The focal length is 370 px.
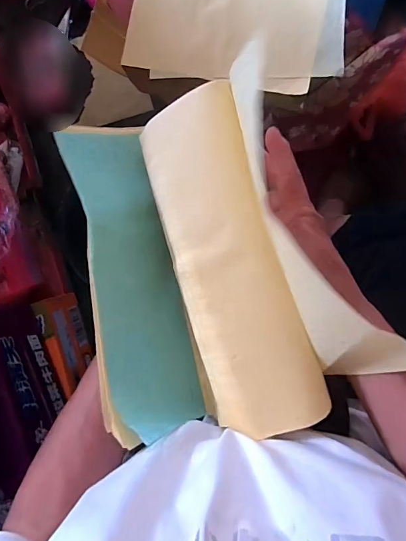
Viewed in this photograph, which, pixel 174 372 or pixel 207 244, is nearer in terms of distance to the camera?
pixel 207 244

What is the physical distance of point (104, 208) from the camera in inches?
12.63

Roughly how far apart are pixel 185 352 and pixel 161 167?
17.4cm

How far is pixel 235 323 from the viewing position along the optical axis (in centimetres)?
30.4

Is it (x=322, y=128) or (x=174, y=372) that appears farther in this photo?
(x=322, y=128)

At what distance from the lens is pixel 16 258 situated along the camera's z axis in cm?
73.4

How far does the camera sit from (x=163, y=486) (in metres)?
0.260

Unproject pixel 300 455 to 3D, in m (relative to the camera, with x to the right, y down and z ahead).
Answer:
(0.064, 0.124, 0.282)

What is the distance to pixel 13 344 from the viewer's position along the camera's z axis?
0.560 meters

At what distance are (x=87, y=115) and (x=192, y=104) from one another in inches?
29.72

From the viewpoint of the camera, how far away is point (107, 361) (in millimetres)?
299

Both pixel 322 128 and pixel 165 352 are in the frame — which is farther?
pixel 322 128

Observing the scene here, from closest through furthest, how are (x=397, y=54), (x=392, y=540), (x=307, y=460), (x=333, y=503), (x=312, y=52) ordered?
1. (x=392, y=540)
2. (x=333, y=503)
3. (x=307, y=460)
4. (x=312, y=52)
5. (x=397, y=54)

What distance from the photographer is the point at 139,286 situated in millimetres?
339

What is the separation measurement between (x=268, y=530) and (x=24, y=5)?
4.227 ft

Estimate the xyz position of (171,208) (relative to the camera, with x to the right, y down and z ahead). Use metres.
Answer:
(-0.029, -0.056, 0.321)

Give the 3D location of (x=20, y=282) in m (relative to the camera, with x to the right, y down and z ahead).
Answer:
(-0.373, 0.022, 0.732)

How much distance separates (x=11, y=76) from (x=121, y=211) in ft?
2.780

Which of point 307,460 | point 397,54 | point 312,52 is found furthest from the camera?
point 397,54

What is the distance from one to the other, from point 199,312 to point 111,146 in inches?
7.30

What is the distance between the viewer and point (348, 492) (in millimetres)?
237

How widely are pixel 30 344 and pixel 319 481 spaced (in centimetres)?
50.1

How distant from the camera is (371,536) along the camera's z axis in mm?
210
